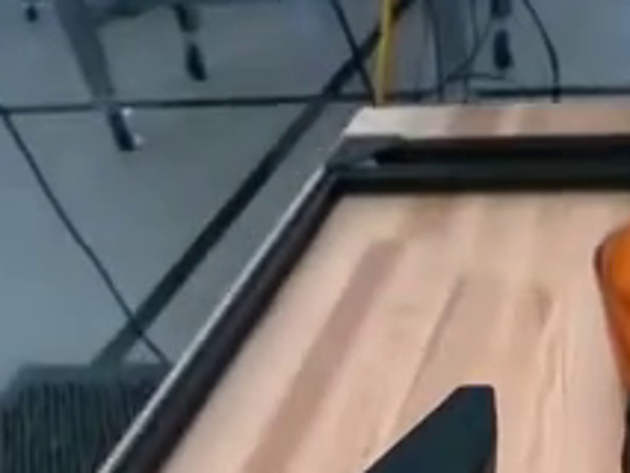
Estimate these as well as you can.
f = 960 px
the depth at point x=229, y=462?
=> 0.61 m
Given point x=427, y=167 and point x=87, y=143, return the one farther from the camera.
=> Point x=87, y=143
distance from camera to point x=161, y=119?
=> 3.39 m
